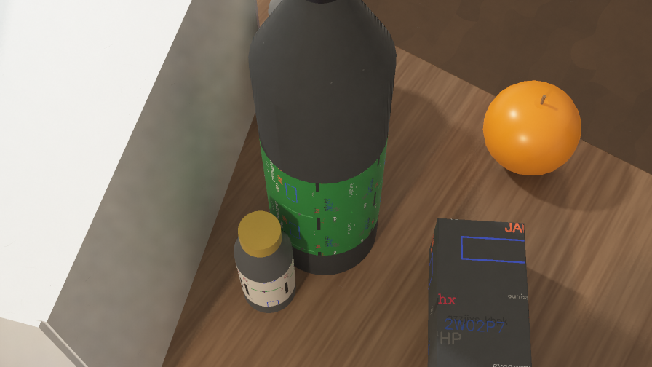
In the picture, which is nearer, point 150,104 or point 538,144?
point 150,104

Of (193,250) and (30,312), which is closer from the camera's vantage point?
(30,312)

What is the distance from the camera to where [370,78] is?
0.456 metres

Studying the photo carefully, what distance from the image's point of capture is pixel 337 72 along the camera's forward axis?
444 millimetres

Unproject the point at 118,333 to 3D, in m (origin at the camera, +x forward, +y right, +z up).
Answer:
(0.512, -0.132, -0.095)

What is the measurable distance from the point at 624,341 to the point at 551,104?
196 millimetres

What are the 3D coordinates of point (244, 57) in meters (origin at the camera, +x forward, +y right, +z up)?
(0.659, -0.067, 0.103)

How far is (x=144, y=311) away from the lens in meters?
0.554

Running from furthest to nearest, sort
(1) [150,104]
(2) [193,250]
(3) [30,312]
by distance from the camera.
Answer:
(2) [193,250] → (1) [150,104] → (3) [30,312]

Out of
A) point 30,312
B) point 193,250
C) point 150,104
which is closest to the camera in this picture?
point 30,312

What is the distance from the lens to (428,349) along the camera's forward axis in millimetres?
622

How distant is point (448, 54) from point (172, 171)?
3.804ft

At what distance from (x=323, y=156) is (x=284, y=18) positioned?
0.313ft

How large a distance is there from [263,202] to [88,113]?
250 millimetres

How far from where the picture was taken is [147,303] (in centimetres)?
55.6

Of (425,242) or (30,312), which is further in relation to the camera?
(425,242)

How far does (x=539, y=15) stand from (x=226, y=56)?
1.204m

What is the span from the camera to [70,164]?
45.0 centimetres

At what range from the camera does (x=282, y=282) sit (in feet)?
1.975

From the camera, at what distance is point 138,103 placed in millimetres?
469

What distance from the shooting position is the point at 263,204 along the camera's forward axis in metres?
0.694

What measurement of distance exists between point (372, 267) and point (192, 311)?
15.0 centimetres

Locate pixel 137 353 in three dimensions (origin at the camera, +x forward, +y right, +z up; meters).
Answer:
(0.560, -0.131, -0.118)
